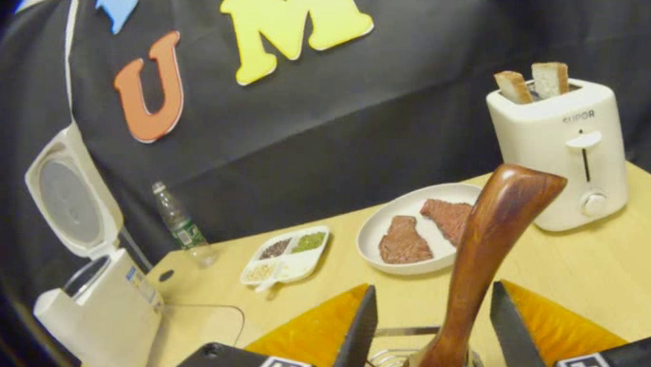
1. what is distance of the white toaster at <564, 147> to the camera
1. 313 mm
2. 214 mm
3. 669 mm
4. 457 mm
2. 214 mm
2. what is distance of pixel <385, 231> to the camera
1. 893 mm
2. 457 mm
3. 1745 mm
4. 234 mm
2. 457 mm
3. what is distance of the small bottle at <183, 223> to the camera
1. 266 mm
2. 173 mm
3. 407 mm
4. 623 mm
4. 623 mm
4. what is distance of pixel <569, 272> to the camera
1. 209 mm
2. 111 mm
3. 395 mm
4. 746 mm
1. 209 mm
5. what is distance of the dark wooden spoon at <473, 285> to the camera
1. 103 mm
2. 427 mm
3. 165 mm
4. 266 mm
1. 103 mm
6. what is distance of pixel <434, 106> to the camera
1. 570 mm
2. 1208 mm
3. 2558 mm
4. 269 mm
1. 570 mm
